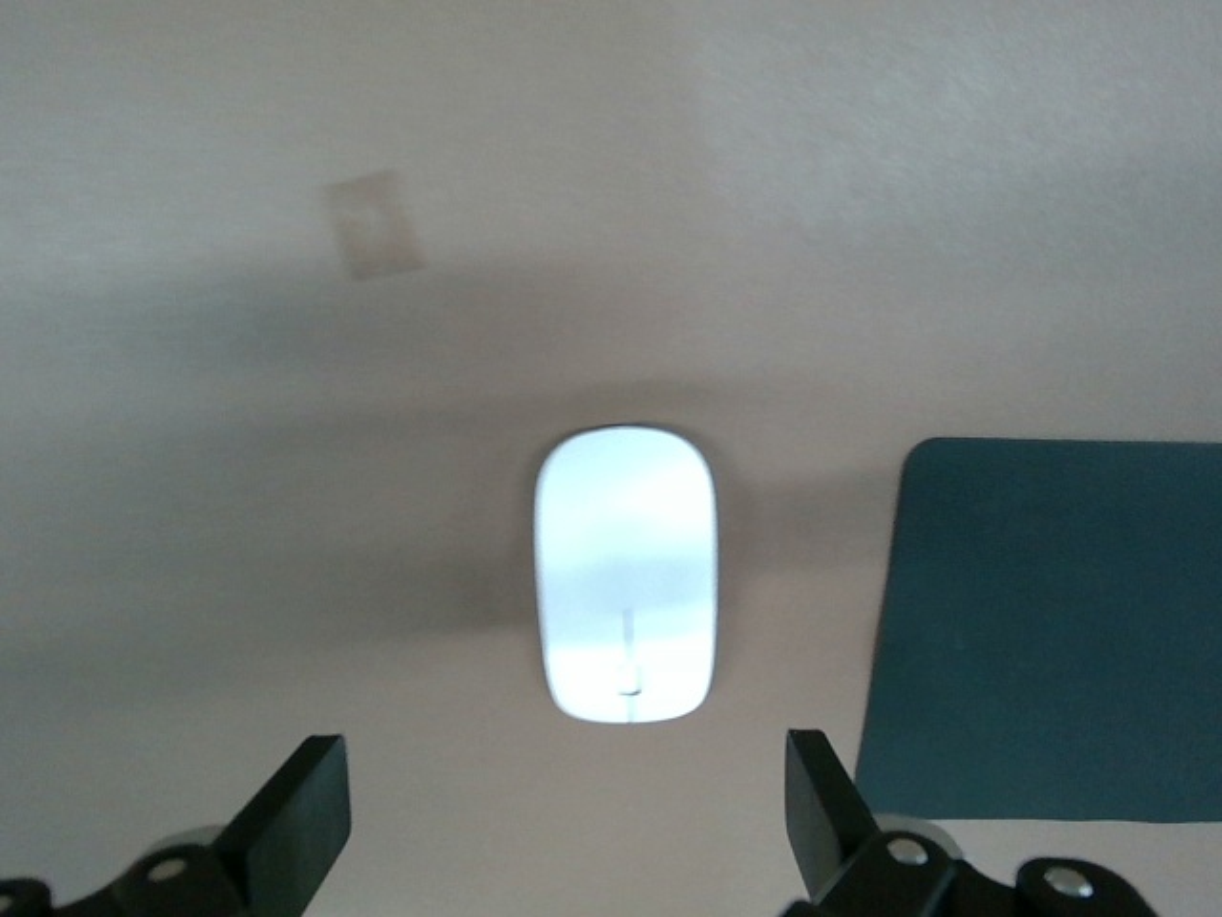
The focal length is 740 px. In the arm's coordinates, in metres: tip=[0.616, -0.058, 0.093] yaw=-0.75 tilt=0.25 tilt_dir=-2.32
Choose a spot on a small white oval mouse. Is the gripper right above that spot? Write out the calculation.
Small white oval mouse: pixel (625, 501)
Going straight down, the gripper lands at: (585, 561)
Offset right in the picture ~ 0.014 m
Offset up in the picture ~ 0.021 m
Picture right, in the arm's axes = (cos(yaw), sin(yaw)) = (cos(-0.75), sin(-0.75)) = (0.732, -0.682)
Picture up, in the arm's axes = (-sin(yaw), cos(yaw)) = (0.682, 0.732)
Move = offset right * picture right + offset up * picture up = 0.014 * (0.732, -0.682) + 0.021 * (0.682, 0.732) = (0.025, 0.006) m
Goal = tip + move = (0.616, -0.058) + (0.025, 0.006) = (0.641, -0.052) m
Length of the move = sqrt(0.025**2 + 0.006**2) = 0.026 m
Lined up (within 0.02 m)? 0.026 >= 0.02, so no
